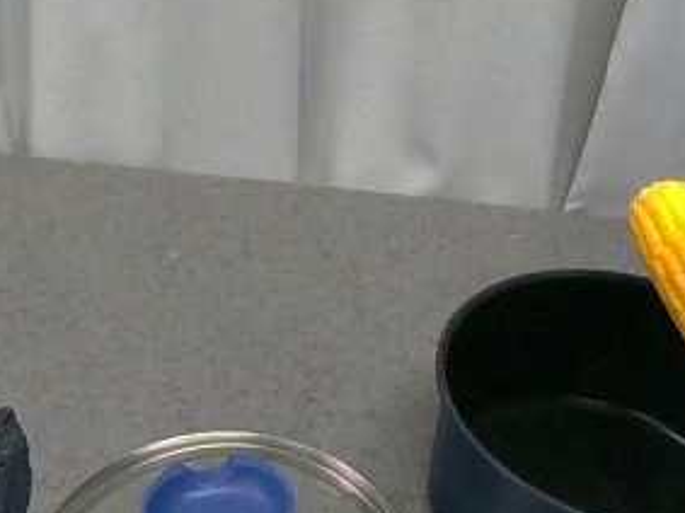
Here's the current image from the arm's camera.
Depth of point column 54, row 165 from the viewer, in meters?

around 0.722 meters

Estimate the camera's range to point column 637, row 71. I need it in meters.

around 0.637 meters

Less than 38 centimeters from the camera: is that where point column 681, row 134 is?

no

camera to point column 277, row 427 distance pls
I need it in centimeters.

around 50.4 centimeters

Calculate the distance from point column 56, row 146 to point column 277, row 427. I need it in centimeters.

around 33.8 centimeters

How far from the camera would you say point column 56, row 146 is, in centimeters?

around 73.1 centimeters

